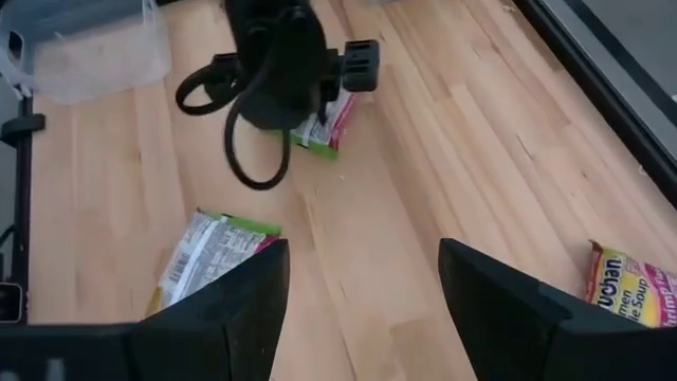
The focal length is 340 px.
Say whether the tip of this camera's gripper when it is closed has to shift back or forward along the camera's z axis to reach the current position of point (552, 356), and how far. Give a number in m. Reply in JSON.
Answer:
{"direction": "back", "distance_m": 0.050}

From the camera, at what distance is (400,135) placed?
1.421ft

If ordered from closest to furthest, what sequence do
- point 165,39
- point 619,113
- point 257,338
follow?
1. point 257,338
2. point 619,113
3. point 165,39

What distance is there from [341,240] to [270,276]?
31.0 cm

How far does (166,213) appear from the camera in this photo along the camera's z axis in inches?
16.44

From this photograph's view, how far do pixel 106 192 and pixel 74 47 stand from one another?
0.277 m

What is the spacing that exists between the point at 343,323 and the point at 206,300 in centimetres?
31.3

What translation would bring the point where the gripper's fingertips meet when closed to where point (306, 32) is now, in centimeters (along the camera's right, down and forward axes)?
(-3.0, -12.3, 11.4)

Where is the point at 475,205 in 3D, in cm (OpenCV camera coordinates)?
(16.0, 1.4, 39.2)

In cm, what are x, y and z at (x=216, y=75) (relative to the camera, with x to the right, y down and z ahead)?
(-11.6, -11.4, 33.2)

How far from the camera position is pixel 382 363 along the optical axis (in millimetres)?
339

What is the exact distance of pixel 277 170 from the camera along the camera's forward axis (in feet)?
1.404

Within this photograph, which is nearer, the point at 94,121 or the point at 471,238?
the point at 471,238

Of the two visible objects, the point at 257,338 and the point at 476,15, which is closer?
the point at 257,338

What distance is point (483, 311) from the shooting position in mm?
80

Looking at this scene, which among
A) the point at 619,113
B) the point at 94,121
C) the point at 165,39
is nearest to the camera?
the point at 619,113

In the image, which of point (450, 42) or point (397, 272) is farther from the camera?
point (450, 42)

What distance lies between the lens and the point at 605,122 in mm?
420

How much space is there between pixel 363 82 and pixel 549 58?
1.009ft

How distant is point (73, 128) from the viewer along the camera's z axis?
0.479m

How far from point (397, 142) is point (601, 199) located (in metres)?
0.239

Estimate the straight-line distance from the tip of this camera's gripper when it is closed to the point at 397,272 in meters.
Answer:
0.276

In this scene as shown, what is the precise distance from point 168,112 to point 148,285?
235mm

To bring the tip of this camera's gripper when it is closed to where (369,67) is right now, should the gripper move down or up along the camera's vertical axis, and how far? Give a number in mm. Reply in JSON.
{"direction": "up", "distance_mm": 135}

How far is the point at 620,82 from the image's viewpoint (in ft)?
1.380

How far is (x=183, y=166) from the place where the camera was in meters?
0.441

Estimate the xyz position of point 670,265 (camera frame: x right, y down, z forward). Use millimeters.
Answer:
(346, 74, 353)
